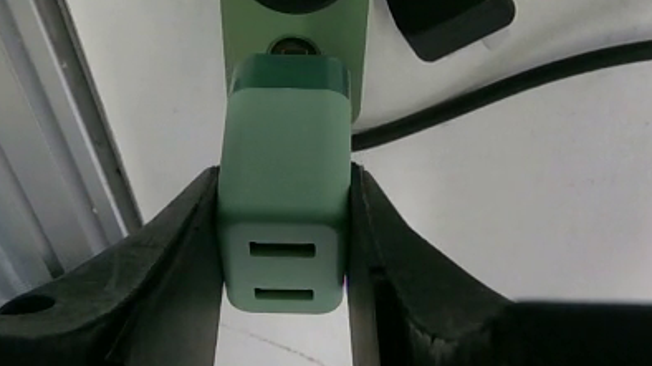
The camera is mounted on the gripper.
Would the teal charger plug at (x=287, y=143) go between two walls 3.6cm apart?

Yes.

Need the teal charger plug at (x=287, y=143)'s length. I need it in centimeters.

5.5

